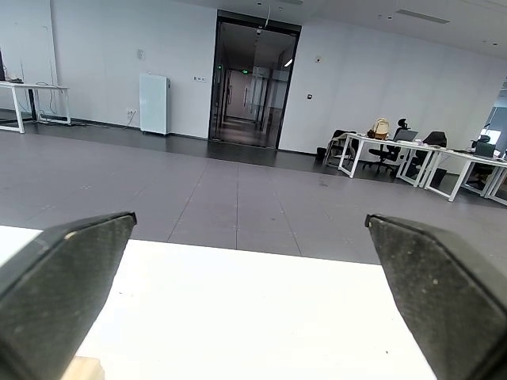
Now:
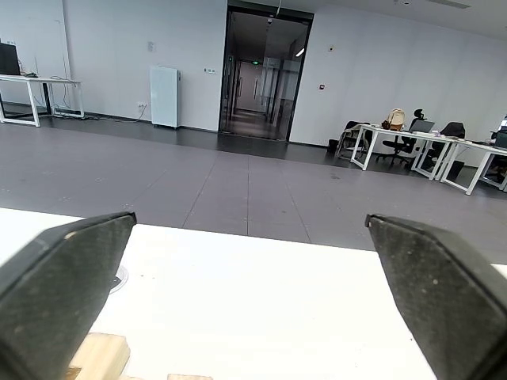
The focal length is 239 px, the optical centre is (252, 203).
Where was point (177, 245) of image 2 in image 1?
[161, 261]
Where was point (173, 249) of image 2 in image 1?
[157, 265]
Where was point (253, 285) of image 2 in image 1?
[236, 301]
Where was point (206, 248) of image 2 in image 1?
[190, 264]
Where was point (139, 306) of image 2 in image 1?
[119, 326]
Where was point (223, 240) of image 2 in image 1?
[207, 254]
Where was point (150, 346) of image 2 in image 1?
[129, 368]
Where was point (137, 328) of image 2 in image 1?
[116, 349]
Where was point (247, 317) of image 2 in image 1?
[228, 335]
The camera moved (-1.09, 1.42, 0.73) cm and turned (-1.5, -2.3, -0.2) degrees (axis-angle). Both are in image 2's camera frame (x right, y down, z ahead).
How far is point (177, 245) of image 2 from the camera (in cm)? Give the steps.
Same point in image 1: (161, 261)
Lens distortion: small
Corrected for the turn = (161, 261) rotated by (1.5, 2.3, 0.2) degrees = (172, 253)
Disparity in y = 253 - 245 = 8 px, too small to triangulate
Depth ≈ 37.6 cm
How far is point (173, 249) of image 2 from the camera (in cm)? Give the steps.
Same point in image 1: (157, 265)
Lens distortion: small
Corrected for the turn = (157, 265) rotated by (1.5, 2.3, 0.2) degrees = (168, 257)
Disparity in y = 257 - 249 = 8 px, too small to triangulate
Depth ≈ 36.7 cm
